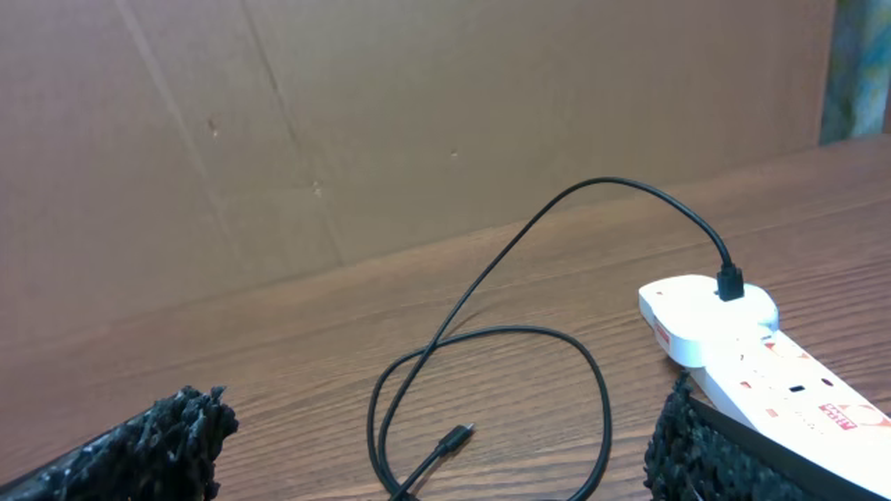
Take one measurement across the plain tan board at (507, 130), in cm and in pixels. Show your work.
Actual size ≈ 68.2 cm
Opposite edges: (297, 130), (817, 130)
Size in the image = 817 − 297 = 520 px
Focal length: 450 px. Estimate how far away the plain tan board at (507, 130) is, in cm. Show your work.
Distance = focal length × actual size ÷ size in the image = 450 × 68.2 ÷ 520 = 59.0 cm
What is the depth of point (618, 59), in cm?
55.0
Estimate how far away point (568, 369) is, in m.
0.355
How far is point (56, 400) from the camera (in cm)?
52.7
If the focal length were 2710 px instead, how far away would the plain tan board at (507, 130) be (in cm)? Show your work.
Distance = focal length × actual size ÷ size in the image = 2710 × 68.2 ÷ 520 = 355.4 cm
